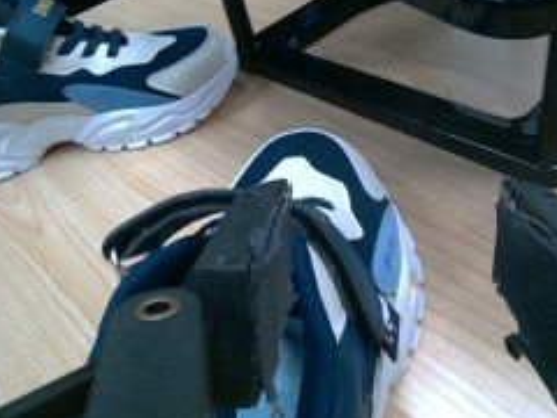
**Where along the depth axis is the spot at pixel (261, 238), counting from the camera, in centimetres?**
8.0 cm

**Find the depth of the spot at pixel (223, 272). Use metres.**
0.072 m

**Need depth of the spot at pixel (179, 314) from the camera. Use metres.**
0.069 m

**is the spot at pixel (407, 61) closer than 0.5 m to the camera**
Yes

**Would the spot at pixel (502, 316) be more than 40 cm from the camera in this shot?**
No

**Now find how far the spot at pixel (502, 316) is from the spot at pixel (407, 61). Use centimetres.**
21.5 cm

